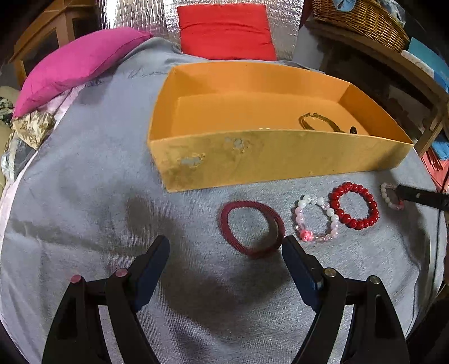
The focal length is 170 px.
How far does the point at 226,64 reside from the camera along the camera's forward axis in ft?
0.715

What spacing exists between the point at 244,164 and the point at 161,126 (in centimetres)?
8.3

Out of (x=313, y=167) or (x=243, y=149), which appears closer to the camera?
(x=243, y=149)

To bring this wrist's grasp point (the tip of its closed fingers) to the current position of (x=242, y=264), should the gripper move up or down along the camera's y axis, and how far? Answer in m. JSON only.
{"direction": "down", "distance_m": 0.019}

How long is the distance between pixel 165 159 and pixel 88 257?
0.381 ft

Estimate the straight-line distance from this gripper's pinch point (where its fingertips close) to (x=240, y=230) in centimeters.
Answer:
1.6

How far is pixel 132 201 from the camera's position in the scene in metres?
0.148

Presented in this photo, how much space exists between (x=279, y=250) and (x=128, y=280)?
0.109 meters

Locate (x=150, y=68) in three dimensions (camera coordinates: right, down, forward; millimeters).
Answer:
(-185, -306, 315)

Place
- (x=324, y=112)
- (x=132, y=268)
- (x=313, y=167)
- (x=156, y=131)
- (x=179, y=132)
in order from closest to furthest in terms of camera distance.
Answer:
(x=132, y=268)
(x=156, y=131)
(x=313, y=167)
(x=179, y=132)
(x=324, y=112)

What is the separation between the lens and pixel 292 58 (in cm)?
69.9

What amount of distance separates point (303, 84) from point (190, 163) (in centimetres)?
28.4

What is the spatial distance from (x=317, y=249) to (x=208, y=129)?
0.177m

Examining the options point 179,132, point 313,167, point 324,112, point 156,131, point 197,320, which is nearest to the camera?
point 197,320

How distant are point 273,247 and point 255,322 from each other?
61 mm

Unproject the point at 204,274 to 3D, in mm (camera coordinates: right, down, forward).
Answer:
(-14, 61, 117)

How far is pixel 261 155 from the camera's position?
5.03 inches

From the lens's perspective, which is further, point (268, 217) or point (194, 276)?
point (268, 217)

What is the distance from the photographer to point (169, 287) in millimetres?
108

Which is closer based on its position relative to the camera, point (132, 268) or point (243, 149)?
point (132, 268)

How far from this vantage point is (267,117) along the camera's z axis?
0.718 feet

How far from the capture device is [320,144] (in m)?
0.124

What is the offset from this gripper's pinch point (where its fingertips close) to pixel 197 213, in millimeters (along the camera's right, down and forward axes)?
(-23, -17, 14)

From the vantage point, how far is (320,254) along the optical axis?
0.122 m

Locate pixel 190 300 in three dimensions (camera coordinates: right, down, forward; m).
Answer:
(-0.025, 0.078, 0.104)

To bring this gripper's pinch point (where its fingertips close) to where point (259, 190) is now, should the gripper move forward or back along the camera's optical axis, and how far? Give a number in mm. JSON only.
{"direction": "forward", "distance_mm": 25}

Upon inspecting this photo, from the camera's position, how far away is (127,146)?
0.624 ft
